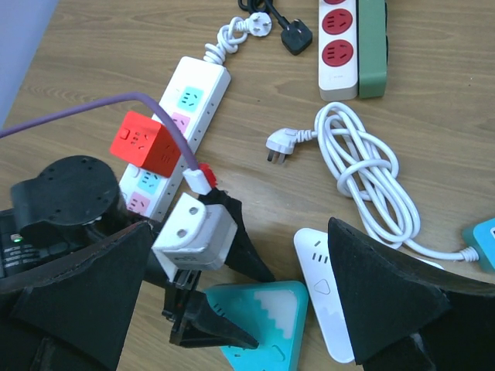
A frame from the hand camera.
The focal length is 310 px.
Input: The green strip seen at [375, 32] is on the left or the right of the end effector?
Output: right
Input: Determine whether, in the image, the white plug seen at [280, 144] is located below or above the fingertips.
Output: above
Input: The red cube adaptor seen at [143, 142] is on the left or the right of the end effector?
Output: left
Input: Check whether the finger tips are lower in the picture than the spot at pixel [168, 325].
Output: no
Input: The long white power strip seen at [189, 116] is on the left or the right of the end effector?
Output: left
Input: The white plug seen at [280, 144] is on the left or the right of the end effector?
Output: right
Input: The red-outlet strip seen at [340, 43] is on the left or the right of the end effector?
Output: right
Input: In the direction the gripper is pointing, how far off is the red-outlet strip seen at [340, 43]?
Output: 0.289 m
